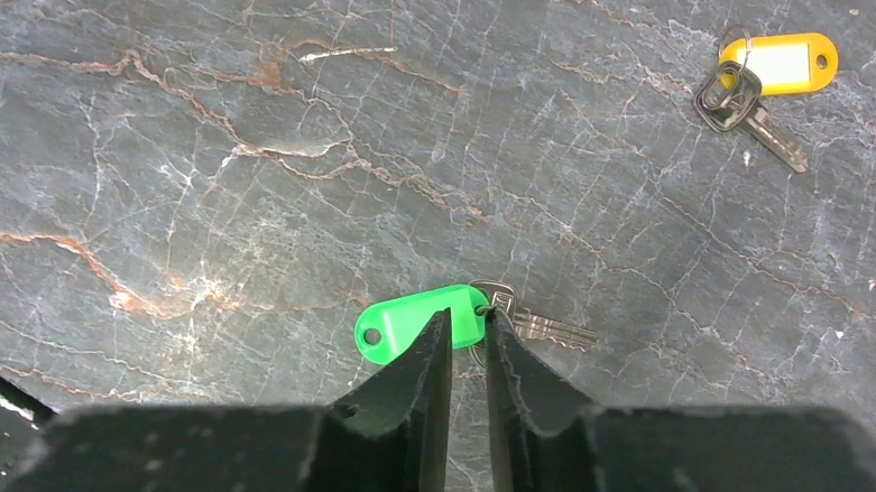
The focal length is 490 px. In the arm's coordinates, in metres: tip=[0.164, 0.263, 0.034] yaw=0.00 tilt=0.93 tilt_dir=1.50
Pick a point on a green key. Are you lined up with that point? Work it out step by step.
Green key: at (390, 323)
Spot straight below the gripper: (463, 316)
Offset right in the picture ≈ -0.025 m
Offset up in the picture ≈ -0.002 m
Picture right, in the arm's axes = (cos(yaw), sin(yaw)) = (cos(0.00), sin(0.00)) = (1.000, 0.000)
Picture up, in the arm's axes = (-sin(yaw), cos(yaw)) = (0.000, 1.000)
Move = offset right * picture right + offset up * picture up = -0.025 * (1.000, 0.000) + (-0.002) * (0.000, 1.000) = (-0.025, -0.002) m
New position = tip + move = (0.164, 0.263) + (-0.025, -0.002) = (0.139, 0.261) m
Distance to move = sqrt((-0.025)^2 + (-0.002)^2) = 0.025 m
Lined up (within 0.02 m)? 0.025 >= 0.02, so no
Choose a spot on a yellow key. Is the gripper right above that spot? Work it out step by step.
Yellow key: at (794, 59)
Spot straight below the gripper: (463, 316)
Offset right in the picture ≈ 0.127 m
Offset up in the picture ≈ 0.096 m
Picture right, in the arm's axes = (cos(yaw), sin(yaw)) = (cos(0.00), sin(0.00)) = (1.000, 0.000)
Picture up, in the arm's axes = (-sin(yaw), cos(yaw)) = (0.000, 1.000)
Move = offset right * picture right + offset up * picture up = 0.127 * (1.000, 0.000) + 0.096 * (0.000, 1.000) = (0.127, 0.096) m
New position = tip + move = (0.164, 0.263) + (0.127, 0.096) = (0.291, 0.359) m
Distance to move = sqrt(0.127^2 + 0.096^2) = 0.159 m
Lined up (within 0.02 m)? 0.159 >= 0.02, so no
